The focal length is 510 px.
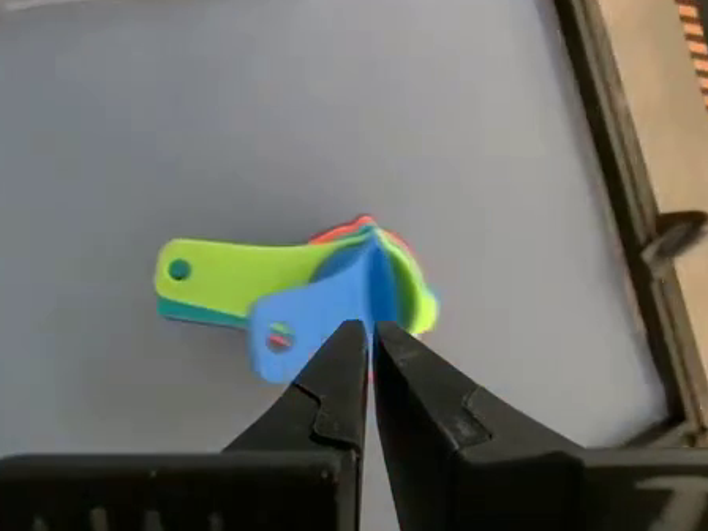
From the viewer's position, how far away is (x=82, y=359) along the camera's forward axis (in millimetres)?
272

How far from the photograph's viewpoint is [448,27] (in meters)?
0.377

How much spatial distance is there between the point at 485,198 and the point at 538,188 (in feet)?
0.164

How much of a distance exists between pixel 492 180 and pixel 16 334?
32.0 cm

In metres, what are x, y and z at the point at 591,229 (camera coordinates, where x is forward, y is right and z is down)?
(0.418, 0.190, -0.029)

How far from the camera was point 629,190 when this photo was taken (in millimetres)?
419

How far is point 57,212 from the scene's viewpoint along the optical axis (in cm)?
27.1

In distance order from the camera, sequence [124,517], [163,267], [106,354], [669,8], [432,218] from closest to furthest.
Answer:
1. [124,517]
2. [163,267]
3. [106,354]
4. [432,218]
5. [669,8]

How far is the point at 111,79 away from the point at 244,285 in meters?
0.155

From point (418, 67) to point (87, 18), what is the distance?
0.698 feet

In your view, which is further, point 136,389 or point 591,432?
point 591,432

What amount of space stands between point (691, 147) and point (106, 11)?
1964mm

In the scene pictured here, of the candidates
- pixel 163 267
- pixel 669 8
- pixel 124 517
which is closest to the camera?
pixel 124 517

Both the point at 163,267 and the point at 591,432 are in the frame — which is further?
the point at 591,432

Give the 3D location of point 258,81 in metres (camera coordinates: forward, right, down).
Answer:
(0.319, -0.060, -0.116)

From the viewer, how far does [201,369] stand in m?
0.297

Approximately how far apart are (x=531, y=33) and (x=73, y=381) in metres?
0.404

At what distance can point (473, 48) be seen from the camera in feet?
1.259

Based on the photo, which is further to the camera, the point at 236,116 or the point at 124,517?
the point at 236,116

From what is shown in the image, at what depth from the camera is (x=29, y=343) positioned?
0.263 meters

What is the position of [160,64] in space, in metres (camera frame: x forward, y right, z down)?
(0.297, -0.114, -0.119)

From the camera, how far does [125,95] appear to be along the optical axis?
0.946 feet

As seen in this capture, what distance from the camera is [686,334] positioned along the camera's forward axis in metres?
0.432
